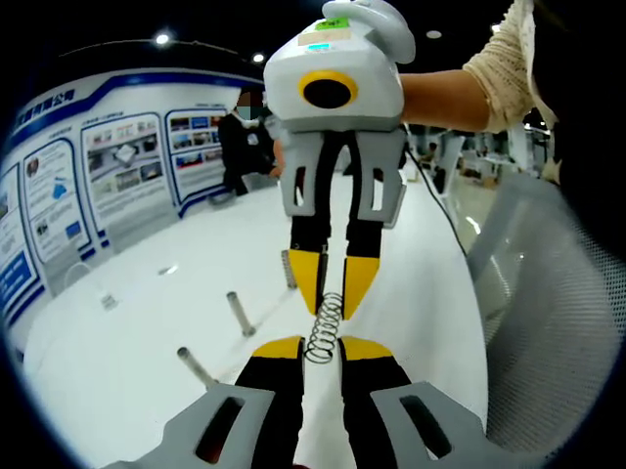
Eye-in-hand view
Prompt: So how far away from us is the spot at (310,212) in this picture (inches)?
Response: 5.1 in

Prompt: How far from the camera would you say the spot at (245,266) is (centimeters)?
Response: 37.2 cm

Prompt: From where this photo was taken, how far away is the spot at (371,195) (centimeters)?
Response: 12.0 cm

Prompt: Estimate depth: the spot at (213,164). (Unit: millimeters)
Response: 2244 mm

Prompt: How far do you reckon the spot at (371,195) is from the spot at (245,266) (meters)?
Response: 0.311 m

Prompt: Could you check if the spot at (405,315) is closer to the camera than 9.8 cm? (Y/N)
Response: N

